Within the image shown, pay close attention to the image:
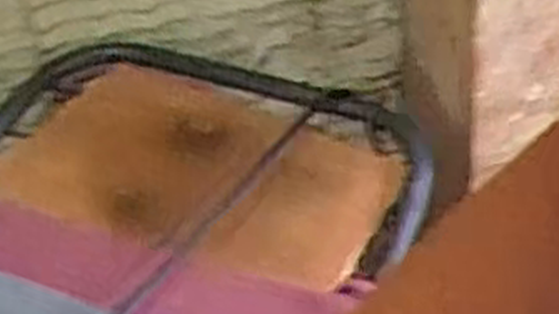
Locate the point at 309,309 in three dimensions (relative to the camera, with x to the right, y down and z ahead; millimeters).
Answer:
(16, 79, 524)

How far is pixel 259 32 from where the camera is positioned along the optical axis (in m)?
0.763

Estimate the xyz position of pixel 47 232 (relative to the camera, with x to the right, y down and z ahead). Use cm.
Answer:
(-12.8, 4.2, 57.0)

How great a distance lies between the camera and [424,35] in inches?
28.53

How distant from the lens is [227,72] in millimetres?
710

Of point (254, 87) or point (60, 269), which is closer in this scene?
point (60, 269)

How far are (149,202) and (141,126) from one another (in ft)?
0.190

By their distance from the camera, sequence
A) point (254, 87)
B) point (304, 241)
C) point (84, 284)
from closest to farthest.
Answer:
point (84, 284) < point (304, 241) < point (254, 87)

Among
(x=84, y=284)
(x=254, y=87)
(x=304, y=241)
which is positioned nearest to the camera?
(x=84, y=284)

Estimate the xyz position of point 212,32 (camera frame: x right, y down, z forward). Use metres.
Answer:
(-0.049, -0.091, 0.752)

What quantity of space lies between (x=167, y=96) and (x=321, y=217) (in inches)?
5.65

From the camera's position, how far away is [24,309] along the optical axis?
0.513m

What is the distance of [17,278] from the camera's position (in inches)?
21.45

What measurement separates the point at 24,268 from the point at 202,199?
0.397 feet

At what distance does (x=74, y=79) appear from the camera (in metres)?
0.716

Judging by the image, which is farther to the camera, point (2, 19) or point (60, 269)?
point (2, 19)

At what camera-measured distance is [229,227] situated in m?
0.602

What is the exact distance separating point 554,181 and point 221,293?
0.261 m

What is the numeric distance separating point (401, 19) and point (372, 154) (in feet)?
0.506

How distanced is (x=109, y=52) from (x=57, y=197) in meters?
0.139

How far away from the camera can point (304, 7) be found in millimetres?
758

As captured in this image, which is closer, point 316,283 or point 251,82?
point 316,283

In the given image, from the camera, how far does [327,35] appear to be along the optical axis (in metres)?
0.775
